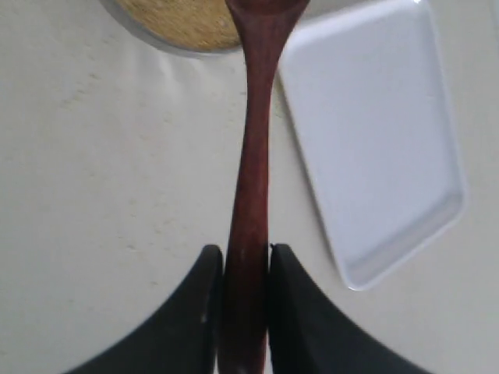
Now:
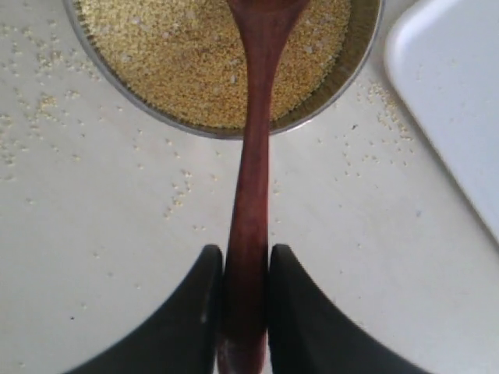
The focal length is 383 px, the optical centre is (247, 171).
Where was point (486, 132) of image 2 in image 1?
[333, 134]
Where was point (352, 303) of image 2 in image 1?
[205, 236]
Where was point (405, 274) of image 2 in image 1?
hidden
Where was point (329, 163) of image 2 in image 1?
[215, 114]
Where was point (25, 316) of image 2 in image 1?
out of view
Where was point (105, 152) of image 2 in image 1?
[21, 28]
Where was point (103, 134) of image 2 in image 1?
[24, 12]
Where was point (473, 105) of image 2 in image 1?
[328, 111]
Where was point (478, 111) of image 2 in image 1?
[330, 117]
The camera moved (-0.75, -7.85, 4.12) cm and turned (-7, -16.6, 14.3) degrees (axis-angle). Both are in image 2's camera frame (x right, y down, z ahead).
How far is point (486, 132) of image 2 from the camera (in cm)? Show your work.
In image 1: (333, 134)
Lens distortion: small
Without the rotation = (333, 134) rotated by (7, 16.6, -14.3) degrees = (444, 41)
Shift in y = 41 - 132 = -91 px
Pixels from centre = 41 - 171 = -130 px
Depth = (focal length × move down - pixels from centre × move ahead) / shift = (383 × (-7.85) - (-130) × 4.12) / (-91) = (-3006.55 - (-535.6)) / (-91) = -2470.95 / (-91) = 27.2 cm
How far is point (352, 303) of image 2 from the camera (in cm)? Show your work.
In image 1: (205, 236)
Lens distortion: small
Without the rotation = (205, 236) rotated by (7, 16.6, -14.3) degrees = (327, 184)
Shift in y = 184 - 303 = -119 px
Pixels from centre = 184 - 171 = 13 px
Depth = (focal length × move down - pixels from centre × move ahead) / shift = (383 × (-7.85) - 13 × 4.12) / (-119) = (-3006.55 - 53.56) / (-119) = -3060.11 / (-119) = 25.7 cm
